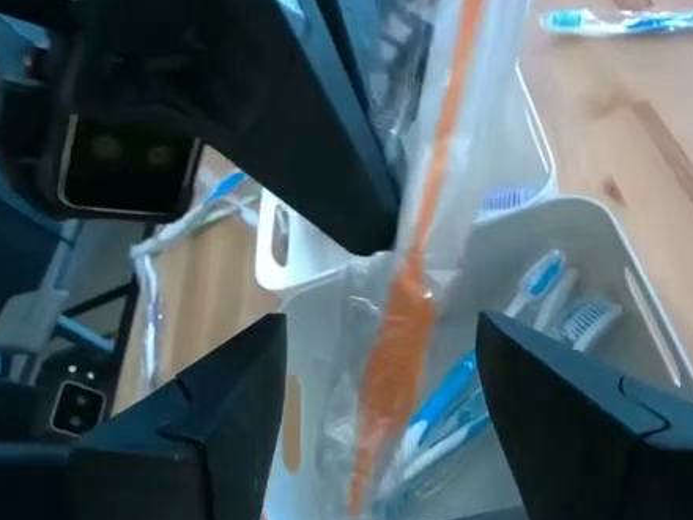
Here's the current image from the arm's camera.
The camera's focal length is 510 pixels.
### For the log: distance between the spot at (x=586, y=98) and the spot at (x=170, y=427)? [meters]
0.411 m

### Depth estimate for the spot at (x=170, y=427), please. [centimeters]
6.1 cm

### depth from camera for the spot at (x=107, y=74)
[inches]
4.4 in

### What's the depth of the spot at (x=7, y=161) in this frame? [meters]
0.146 m

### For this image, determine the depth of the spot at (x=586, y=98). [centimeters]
38.8 cm

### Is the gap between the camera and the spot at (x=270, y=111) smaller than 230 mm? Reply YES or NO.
YES

